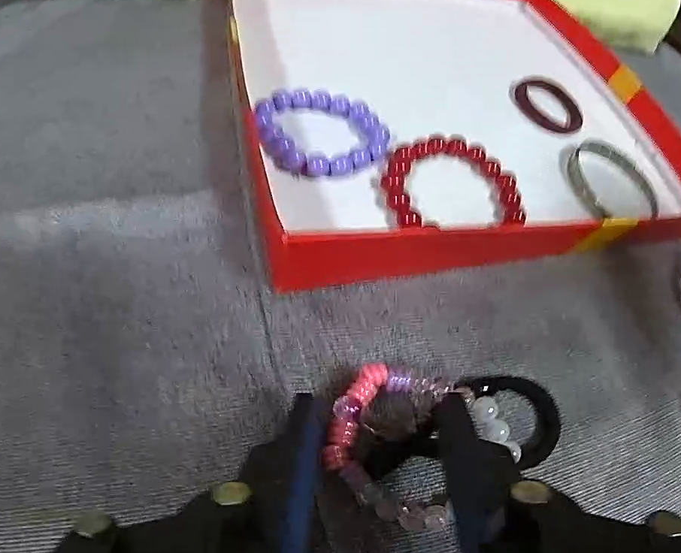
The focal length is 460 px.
- the red box @ (x=419, y=254) depth value (centimeters): 15
- camera-to-grey cloth @ (x=36, y=262) distance (centimeters): 14
- Euclidean the grey cloth @ (x=36, y=262)–the red box @ (x=419, y=254) (centimeters): 14
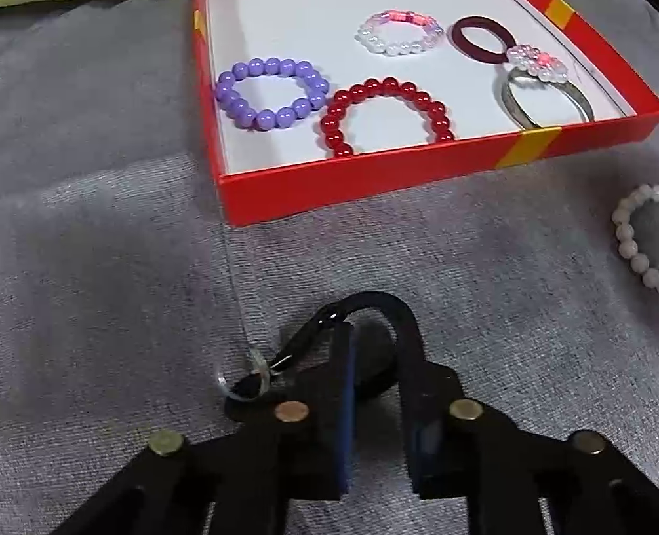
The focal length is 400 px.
- the surface at (x=404, y=166) depth value (centimeters): 15
- camera-to-red box @ (x=436, y=168) distance (centimeters): 16
- Euclidean the surface at (x=608, y=55)–the red box @ (x=436, y=168) (centimeters): 19
